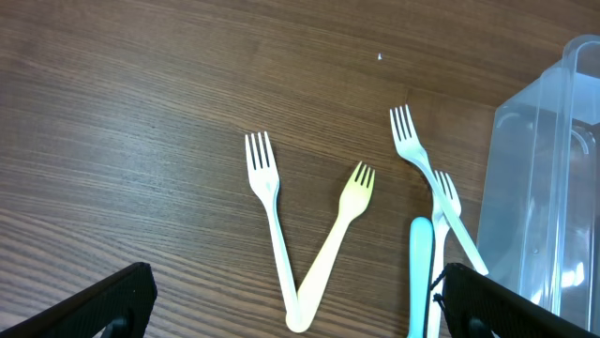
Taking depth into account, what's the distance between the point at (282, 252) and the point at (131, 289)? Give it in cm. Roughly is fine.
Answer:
18 cm
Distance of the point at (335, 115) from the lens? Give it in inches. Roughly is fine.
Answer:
12 in
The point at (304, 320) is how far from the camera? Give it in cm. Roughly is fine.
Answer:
25 cm
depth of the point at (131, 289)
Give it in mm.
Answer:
84 mm
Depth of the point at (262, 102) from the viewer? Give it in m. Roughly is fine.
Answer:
0.30 m
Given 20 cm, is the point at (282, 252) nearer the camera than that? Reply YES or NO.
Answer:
NO
